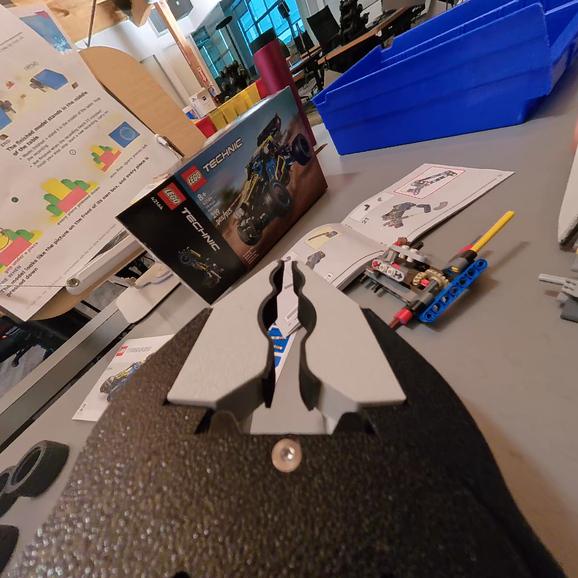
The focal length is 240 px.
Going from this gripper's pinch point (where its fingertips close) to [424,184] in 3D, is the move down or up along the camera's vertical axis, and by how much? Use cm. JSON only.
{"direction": "up", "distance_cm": 10.6}

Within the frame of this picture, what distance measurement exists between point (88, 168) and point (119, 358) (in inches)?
9.86

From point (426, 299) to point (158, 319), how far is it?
1.145 feet

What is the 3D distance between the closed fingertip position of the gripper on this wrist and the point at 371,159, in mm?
334

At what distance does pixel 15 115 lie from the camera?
0.954ft

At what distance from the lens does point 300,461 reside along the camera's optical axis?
1.98 inches

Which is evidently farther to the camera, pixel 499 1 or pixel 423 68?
pixel 499 1

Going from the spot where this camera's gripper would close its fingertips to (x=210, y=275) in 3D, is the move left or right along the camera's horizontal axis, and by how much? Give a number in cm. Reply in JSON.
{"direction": "left", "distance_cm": 9.7}

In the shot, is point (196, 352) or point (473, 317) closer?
point (196, 352)

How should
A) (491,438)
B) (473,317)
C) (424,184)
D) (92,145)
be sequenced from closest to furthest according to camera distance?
1. (491,438)
2. (473,317)
3. (424,184)
4. (92,145)

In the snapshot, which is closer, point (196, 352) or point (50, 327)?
point (196, 352)

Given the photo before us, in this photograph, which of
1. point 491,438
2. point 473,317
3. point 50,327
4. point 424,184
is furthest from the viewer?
point 50,327

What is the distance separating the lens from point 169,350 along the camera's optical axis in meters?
0.078

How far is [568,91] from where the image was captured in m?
0.273

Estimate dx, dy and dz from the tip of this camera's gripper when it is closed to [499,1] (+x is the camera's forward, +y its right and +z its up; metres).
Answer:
(0.186, 0.294, 0.386)

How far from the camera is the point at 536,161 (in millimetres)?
227

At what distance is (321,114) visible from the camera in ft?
1.355

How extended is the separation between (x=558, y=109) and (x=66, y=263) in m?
0.586

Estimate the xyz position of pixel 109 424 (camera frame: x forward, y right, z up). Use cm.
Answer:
(5.9, -4.3, -3.3)

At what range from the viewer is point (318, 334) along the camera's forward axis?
8.5cm

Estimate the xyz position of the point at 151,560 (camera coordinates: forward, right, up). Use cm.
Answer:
(3.8, -2.1, -4.2)

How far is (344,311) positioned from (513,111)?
351mm

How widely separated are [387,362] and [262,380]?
38mm

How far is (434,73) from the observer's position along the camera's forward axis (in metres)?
0.282

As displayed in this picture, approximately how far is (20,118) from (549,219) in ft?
1.813

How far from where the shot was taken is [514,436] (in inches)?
4.61

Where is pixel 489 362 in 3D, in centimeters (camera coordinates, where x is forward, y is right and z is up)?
(14.1, 11.6, -4.3)
